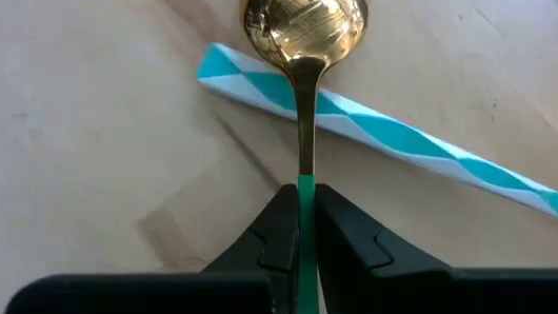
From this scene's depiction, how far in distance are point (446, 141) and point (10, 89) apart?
157 millimetres

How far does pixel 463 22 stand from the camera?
12.1 centimetres

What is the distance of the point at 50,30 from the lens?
126mm

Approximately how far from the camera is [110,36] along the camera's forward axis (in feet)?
0.409

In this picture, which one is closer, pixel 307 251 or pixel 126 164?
pixel 307 251

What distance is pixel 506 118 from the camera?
0.117 m

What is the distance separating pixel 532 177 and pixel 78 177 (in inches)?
6.11

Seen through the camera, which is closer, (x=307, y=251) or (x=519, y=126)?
(x=307, y=251)

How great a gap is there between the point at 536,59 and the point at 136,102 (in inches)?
5.61

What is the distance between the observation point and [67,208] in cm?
11.8

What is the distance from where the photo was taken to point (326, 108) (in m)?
0.107

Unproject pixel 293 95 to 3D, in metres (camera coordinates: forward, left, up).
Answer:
(0.108, -0.004, 0.019)

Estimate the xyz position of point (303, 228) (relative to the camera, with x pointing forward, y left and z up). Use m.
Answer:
(0.097, -0.007, -0.020)

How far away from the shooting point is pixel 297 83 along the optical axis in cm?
10.1

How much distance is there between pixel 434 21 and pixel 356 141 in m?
0.053

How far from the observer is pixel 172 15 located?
0.410 feet
